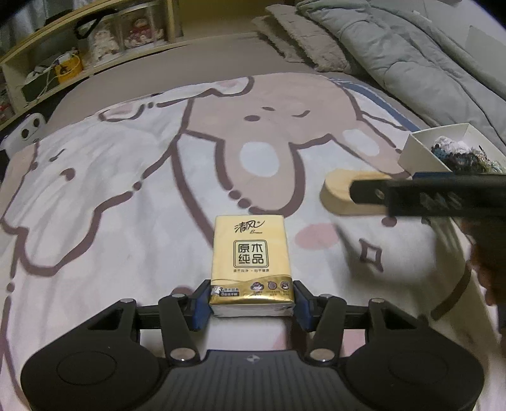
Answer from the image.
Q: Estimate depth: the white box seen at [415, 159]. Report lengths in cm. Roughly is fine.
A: 24
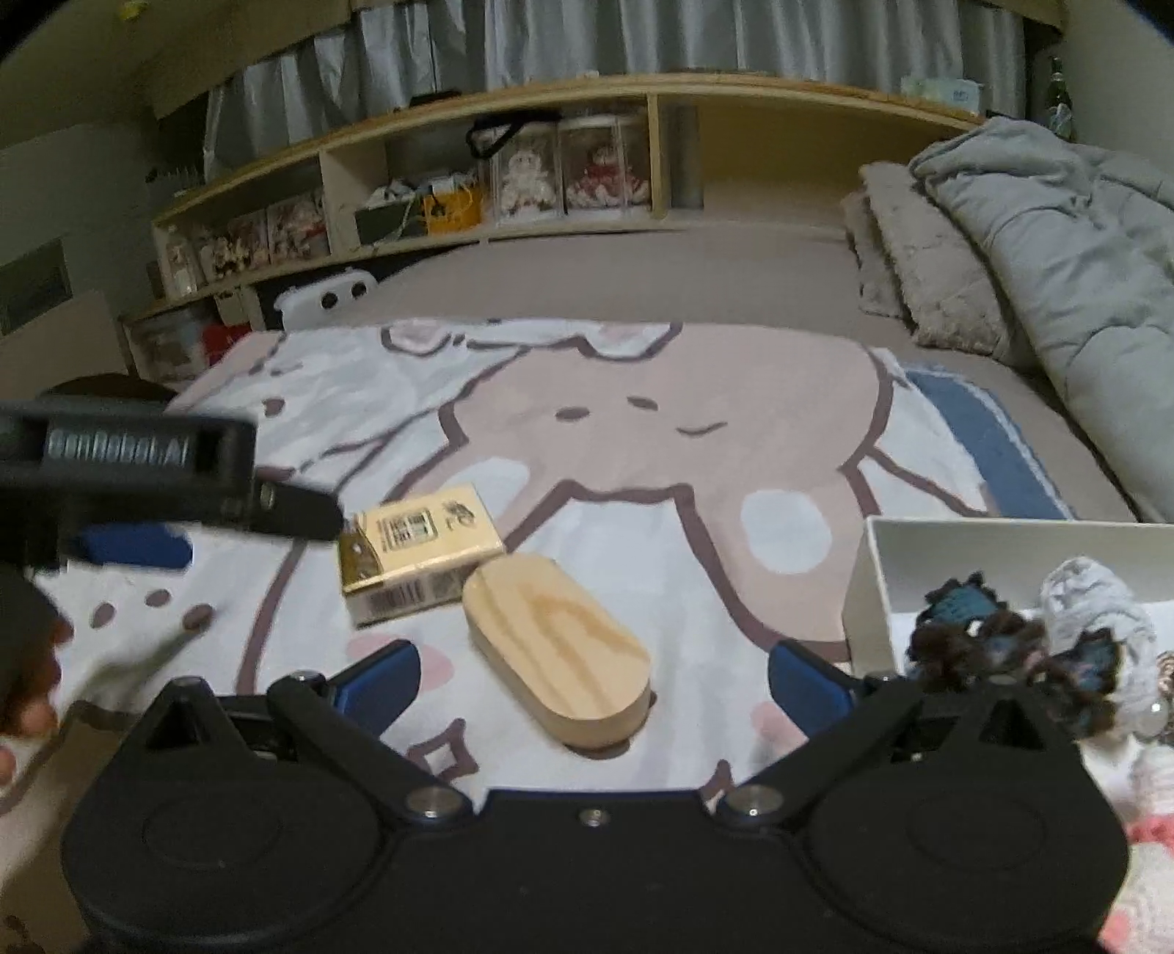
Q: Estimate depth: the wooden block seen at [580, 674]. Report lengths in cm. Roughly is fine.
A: 18
